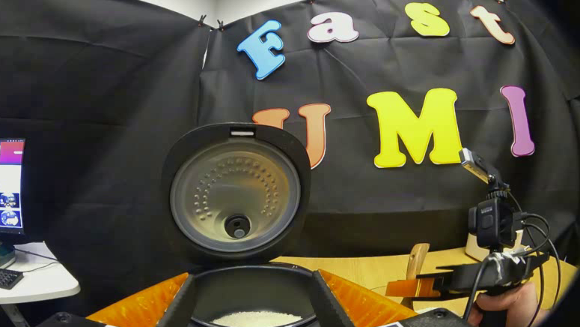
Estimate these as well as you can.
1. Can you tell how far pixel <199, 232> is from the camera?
Approximately 31.4 cm.
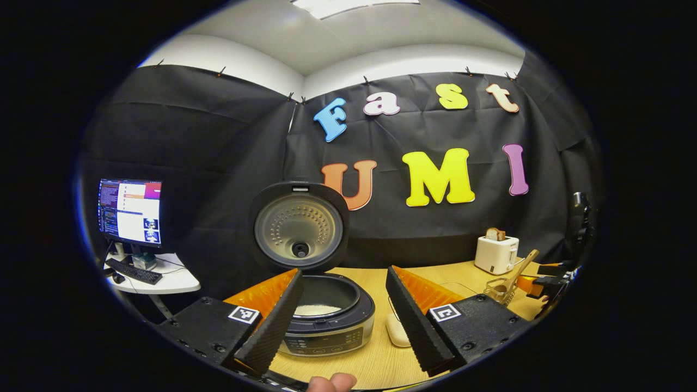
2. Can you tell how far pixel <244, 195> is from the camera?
Approximately 85.3 cm.
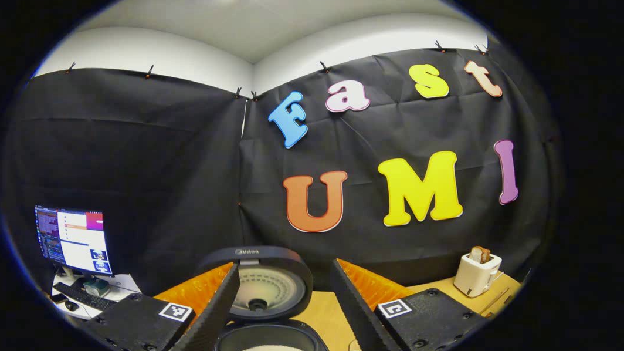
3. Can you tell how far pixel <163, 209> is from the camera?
Approximately 66.0 cm.
